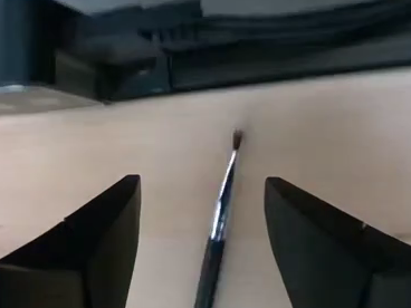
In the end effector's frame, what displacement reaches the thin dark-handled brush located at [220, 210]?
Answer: Right by 0.6 centimetres, down by 1.4 centimetres, forward by 1.7 centimetres.
